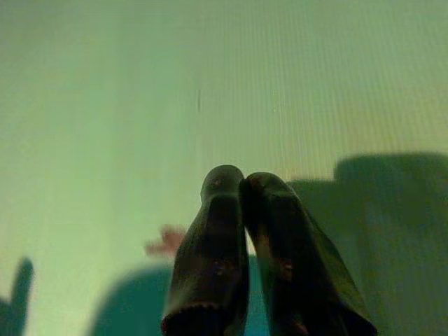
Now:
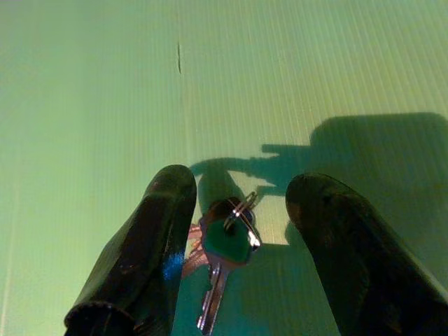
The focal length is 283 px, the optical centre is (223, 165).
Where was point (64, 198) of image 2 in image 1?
[92, 187]
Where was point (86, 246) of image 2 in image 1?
[105, 226]
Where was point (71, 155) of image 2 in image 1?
[101, 152]
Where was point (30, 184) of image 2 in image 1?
[65, 173]
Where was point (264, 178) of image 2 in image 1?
moved
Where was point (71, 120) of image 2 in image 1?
[104, 124]
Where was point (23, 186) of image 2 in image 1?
[60, 174]
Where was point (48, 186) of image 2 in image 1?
[80, 176]
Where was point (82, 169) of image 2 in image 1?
[109, 164]
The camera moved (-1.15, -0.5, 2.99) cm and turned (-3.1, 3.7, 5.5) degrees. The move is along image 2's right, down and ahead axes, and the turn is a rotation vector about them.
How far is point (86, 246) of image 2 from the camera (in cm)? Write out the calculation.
In image 1: (105, 226)
Lens distortion: small
Corrected for the turn = (105, 226) rotated by (3.1, -3.7, -5.5) degrees = (90, 224)
Parallax in y = 224 − 246 = -22 px
Pixels from centre = 224 − 165 = 59 px
Depth = (focal length × move down − pixels from centre × move ahead) ÷ parallax = (283 × (-0.5) − 59 × 2.99) ÷ (-22) = (-141.5 − 176.41) ÷ (-22) = -317.91 ÷ (-22) = 14.5 cm
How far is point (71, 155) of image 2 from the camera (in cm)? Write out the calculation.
In image 1: (101, 152)
Lens distortion: small
Corrected for the turn = (101, 152) rotated by (3.1, -3.7, -5.5) degrees = (77, 149)
Parallax in x = 77 − 71 = 6 px, too small to triangulate
Estimated depth ≈ 16.6 cm
